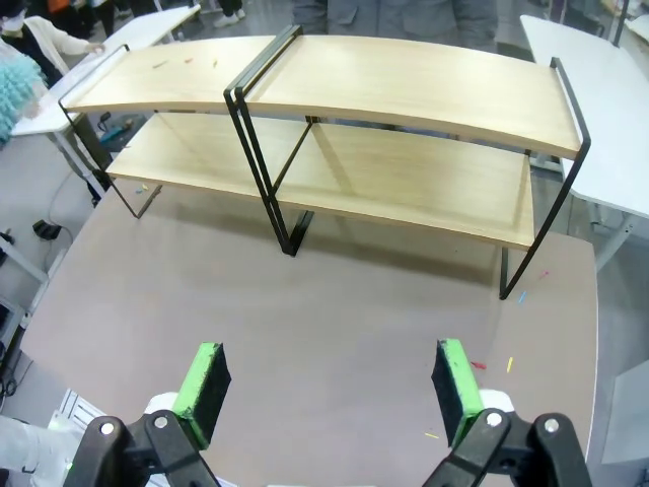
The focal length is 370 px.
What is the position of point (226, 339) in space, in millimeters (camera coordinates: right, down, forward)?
(-172, 156, 618)

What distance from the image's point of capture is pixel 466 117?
35.1cm

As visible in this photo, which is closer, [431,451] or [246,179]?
[431,451]

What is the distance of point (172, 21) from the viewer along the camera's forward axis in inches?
63.75

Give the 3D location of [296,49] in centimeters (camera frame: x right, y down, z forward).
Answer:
(-4.0, -28.9, 47.2)

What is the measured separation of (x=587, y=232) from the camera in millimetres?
1482

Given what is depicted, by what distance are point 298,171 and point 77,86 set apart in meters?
0.466

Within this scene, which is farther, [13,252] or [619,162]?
[13,252]

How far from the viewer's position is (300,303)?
2.094 feet

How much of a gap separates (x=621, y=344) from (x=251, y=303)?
1.556 metres

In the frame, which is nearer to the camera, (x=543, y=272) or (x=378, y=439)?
(x=378, y=439)

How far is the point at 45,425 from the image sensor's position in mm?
1252

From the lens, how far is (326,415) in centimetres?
52.9

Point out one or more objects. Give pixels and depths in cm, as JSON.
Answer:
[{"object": "shelves", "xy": [407, 91], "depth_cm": 38.5}, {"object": "scraps", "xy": [508, 364], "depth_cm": 52.8}]

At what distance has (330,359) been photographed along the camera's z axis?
1.899 ft

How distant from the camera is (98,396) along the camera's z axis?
1.890ft

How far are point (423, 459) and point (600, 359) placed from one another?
1.247m

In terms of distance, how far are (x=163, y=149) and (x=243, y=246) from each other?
261 millimetres
